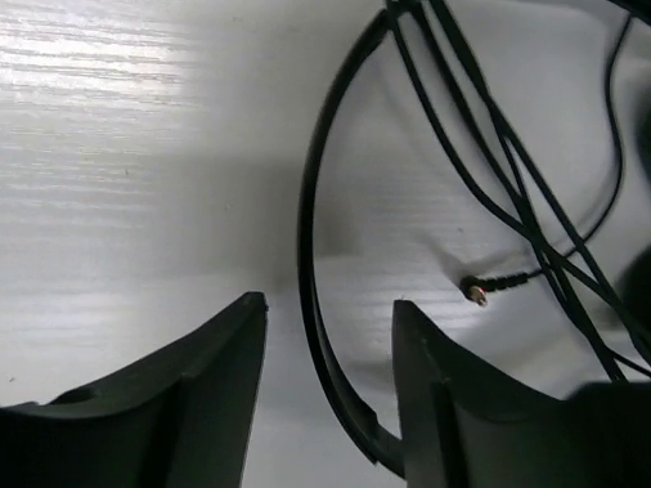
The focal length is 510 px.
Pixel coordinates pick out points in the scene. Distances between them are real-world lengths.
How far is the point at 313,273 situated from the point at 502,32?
9.8cm

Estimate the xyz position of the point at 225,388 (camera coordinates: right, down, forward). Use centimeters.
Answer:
(-2.1, 3.1, 10.9)

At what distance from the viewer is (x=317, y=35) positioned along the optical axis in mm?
148

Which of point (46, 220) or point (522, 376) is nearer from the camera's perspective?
point (46, 220)

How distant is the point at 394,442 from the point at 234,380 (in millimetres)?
76

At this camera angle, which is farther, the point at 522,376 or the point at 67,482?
the point at 522,376

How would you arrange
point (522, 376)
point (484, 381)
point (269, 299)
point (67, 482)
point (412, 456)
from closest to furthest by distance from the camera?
point (67, 482), point (484, 381), point (412, 456), point (269, 299), point (522, 376)

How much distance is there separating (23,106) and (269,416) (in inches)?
4.99

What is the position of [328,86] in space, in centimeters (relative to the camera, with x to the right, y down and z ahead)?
(0.1, -4.7, 15.3)

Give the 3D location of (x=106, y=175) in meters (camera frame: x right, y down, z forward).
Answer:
(-0.064, -0.020, 0.150)

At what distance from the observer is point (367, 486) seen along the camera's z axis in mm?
204

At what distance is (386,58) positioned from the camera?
15.3 centimetres

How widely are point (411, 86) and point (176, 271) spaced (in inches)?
3.69

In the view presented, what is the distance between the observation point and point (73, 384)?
0.17 metres

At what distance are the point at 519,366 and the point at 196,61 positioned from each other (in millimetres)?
161

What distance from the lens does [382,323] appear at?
181 mm

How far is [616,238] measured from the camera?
0.614 ft

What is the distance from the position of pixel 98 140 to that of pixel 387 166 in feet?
0.28

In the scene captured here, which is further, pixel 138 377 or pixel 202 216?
pixel 202 216

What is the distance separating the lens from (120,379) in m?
0.09

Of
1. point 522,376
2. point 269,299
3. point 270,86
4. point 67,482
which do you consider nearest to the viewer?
point 67,482

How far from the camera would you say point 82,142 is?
146 millimetres

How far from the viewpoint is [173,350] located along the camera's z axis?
0.10 meters
